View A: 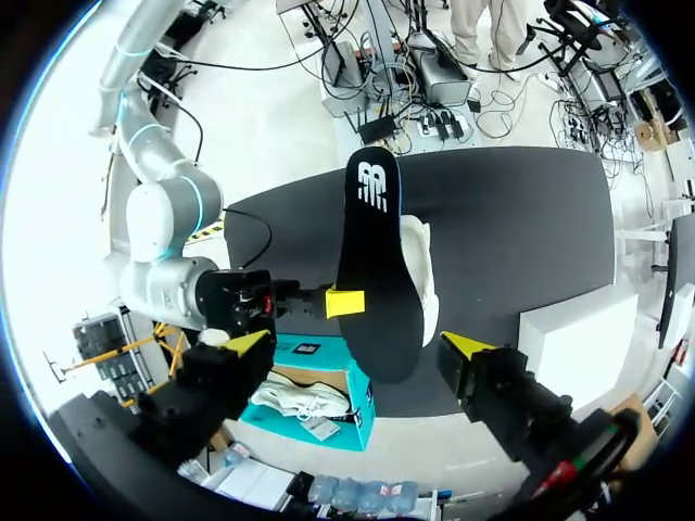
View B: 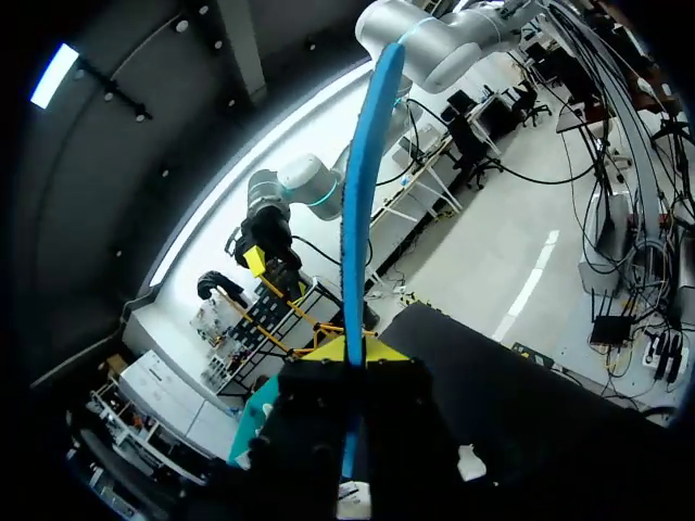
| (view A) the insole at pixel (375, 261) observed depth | 22 centimetres |
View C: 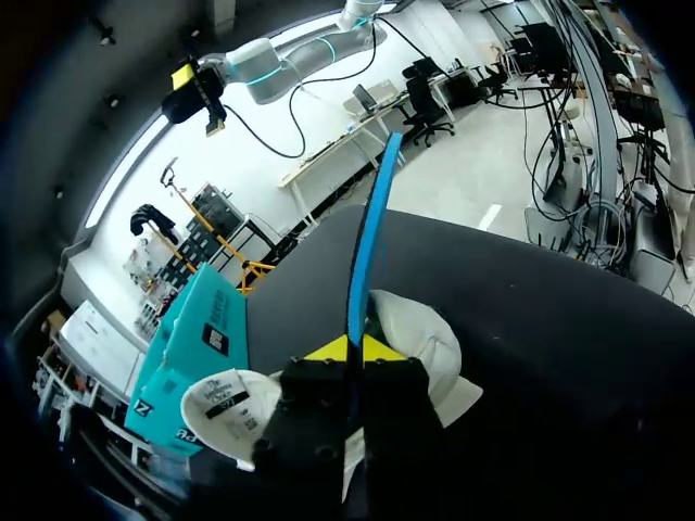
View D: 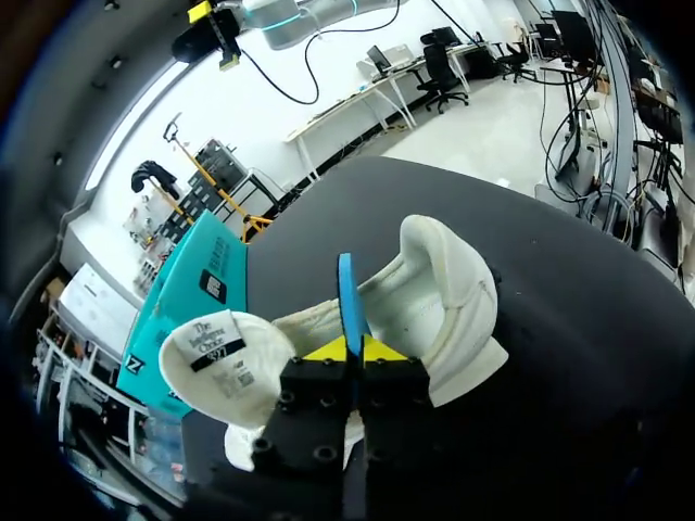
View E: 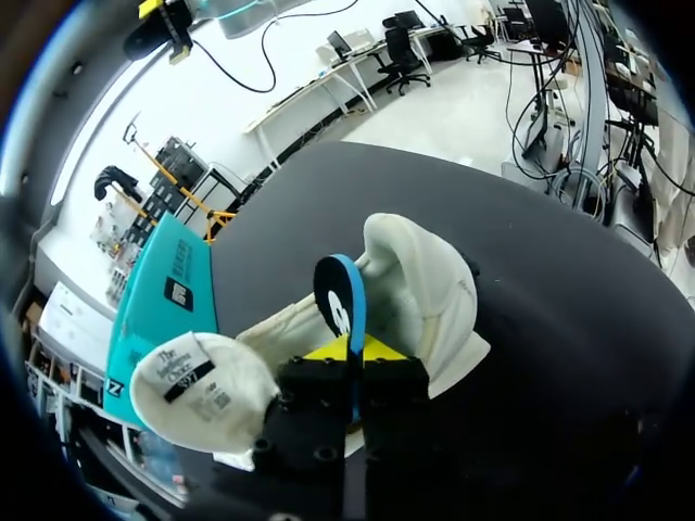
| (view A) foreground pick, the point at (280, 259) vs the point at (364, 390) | The point at (364, 390) |
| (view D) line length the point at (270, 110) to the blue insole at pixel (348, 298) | 305 centimetres |
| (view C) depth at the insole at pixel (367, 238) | 10 centimetres |
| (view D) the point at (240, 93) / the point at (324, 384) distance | 316 centimetres |
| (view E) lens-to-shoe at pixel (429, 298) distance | 10 centimetres |
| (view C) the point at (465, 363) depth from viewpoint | 17 centimetres |
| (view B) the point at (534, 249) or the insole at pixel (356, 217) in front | The insole at pixel (356, 217) |
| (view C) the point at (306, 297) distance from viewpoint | 41 centimetres |
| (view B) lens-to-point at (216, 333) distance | 291 centimetres |
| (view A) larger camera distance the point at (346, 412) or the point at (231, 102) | The point at (231, 102) |
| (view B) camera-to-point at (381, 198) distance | 316 centimetres |
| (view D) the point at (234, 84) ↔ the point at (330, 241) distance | 299 centimetres |
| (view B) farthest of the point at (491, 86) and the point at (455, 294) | The point at (491, 86) |
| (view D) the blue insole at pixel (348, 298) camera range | 12 centimetres |
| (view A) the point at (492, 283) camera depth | 46 centimetres |
